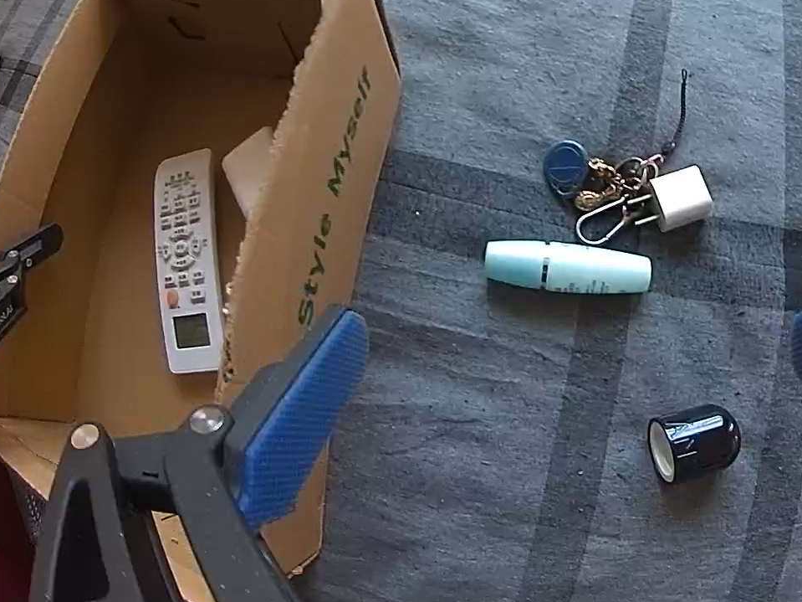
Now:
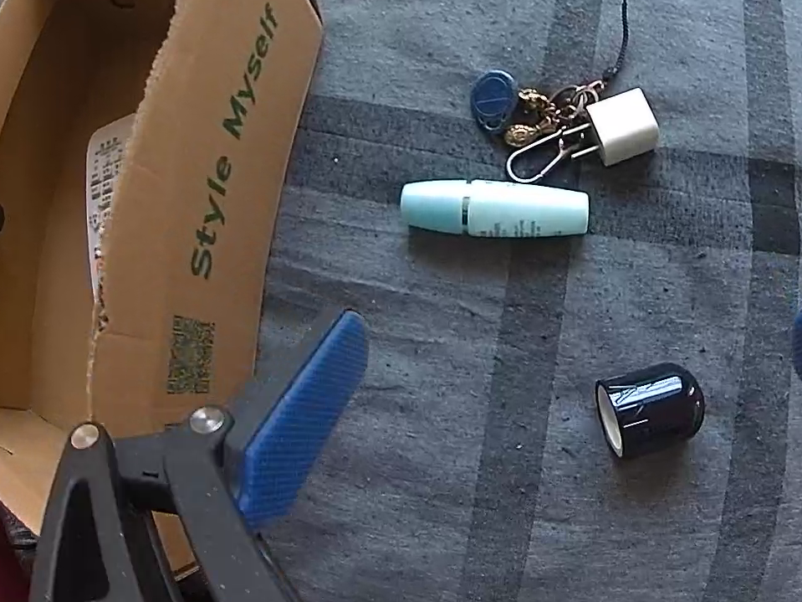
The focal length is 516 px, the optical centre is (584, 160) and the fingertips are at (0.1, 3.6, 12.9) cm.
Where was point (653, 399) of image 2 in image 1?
[701, 434]
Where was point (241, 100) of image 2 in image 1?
[341, 161]
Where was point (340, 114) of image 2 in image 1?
[421, 170]
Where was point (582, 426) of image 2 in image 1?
[634, 456]
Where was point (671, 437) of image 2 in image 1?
[712, 466]
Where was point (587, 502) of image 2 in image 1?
[635, 520]
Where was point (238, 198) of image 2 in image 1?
[334, 249]
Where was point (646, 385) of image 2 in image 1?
[695, 422]
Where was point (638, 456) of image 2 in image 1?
[682, 482]
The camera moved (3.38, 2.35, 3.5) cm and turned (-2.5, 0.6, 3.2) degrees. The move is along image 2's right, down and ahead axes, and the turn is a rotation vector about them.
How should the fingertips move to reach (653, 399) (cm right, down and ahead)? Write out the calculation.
Match in image 1: (701, 434)
Lens distortion: too large to triangulate
Depth by eye ≈ 19.4 cm
Right of the camera ≈ 2.8 cm
Down from the camera ≈ 9.8 cm
From the fingertips = (right, down, depth) − fingertips = (2.8, 9.8, 19.4) − (0.1, 3.6, 12.9) = (2.7, 6.2, 6.5) cm
If I closed now, would that point be between the fingertips? no
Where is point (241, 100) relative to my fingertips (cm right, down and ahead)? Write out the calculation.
Match in image 1: (341, 161)
Lens distortion: too large to triangulate
Depth by eye ≈ 19.1 cm
Right of the camera ≈ -15.3 cm
Down from the camera ≈ -2.6 cm
From the fingertips = (right, down, depth) − fingertips = (-15.3, -2.6, 19.1) − (0.1, 3.6, 12.9) = (-15.4, -6.2, 6.2) cm
If I closed now, would that point be between the fingertips? no
